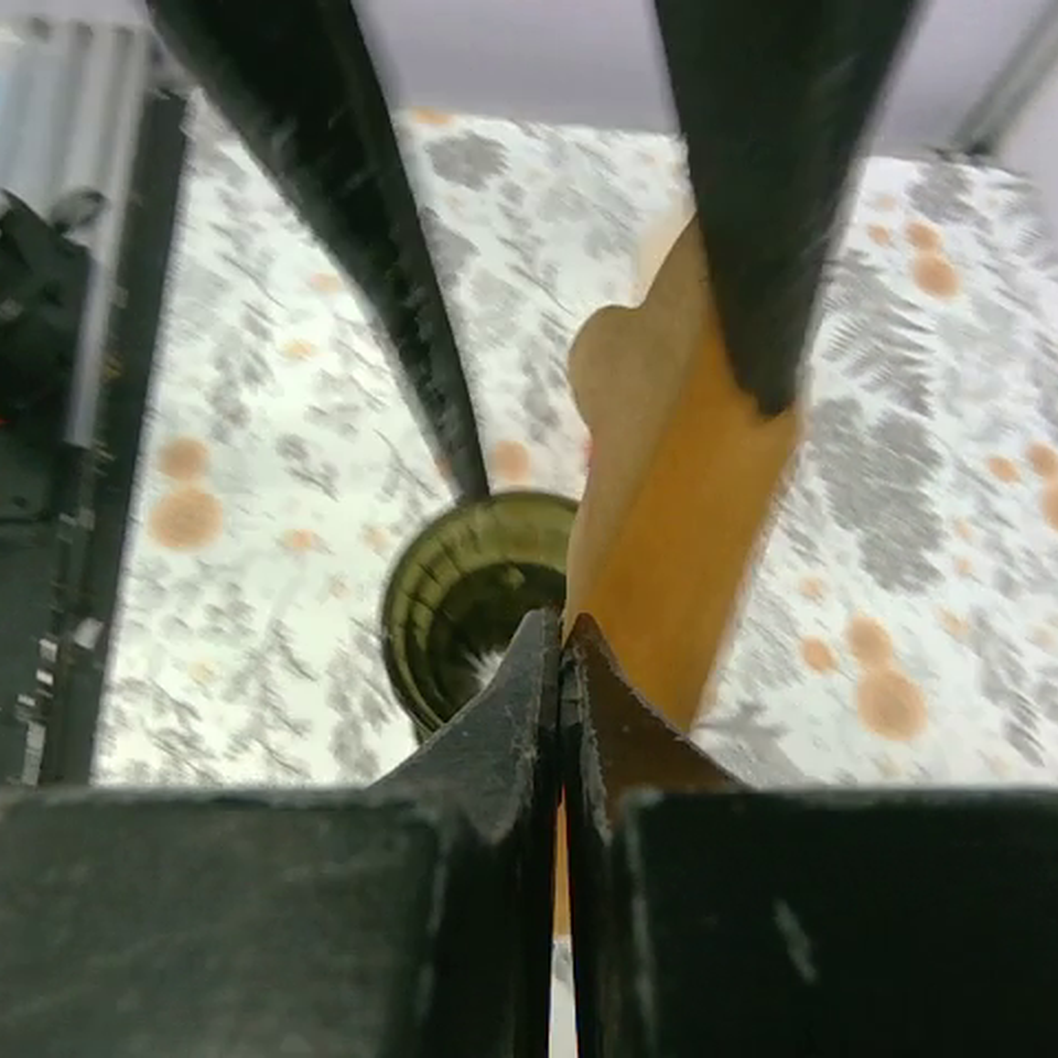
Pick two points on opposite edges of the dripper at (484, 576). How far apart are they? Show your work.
Actual size ≈ 9.3 cm
Opposite edges: (387, 671), (566, 498)
Size in pixels = sqrt((566 - 387)^2 + (671 - 498)^2) = 249 px
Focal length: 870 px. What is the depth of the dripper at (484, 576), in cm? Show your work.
Distance = focal length * actual size / size in pixels = 870 * 9.3 / 249 = 32.5 cm
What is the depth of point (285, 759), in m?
0.475
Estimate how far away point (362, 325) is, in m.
0.592
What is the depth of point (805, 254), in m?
0.108
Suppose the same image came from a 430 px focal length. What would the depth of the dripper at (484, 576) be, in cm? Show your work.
Distance = focal length * actual size / size in pixels = 430 * 9.3 / 249 = 16.1 cm
